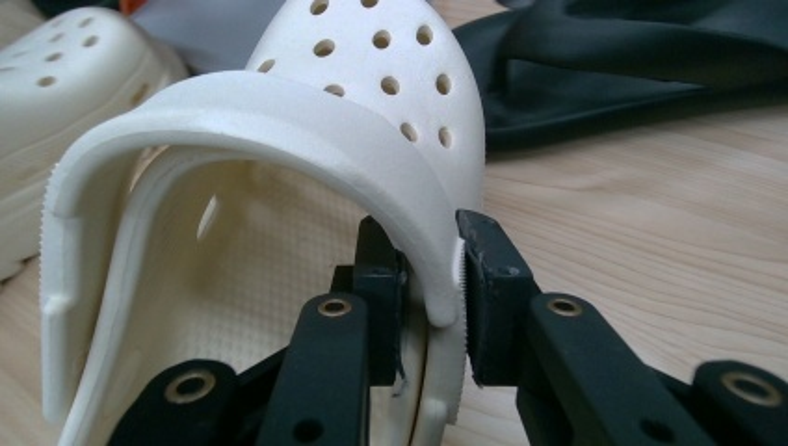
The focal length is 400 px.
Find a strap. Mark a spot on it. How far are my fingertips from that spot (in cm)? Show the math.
Where the fingertips would meet: at (424, 253), depth ≈ 11.2 cm
Strap: at (649, 51), depth ≈ 20.2 cm
Ahead = object depth − fingertip depth = 20.2 − 11.2 = 9.0 cm
Right of the fingertips ≈ 12.1 cm
Down from the fingertips ≈ -9.6 cm
Total distance = √(ahead² + right² + down²) = √(9.0² + 12.1² + (-9.6)²) = 17.9 cm
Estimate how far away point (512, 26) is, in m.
0.23
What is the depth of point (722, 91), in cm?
22.2
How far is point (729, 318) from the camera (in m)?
0.19
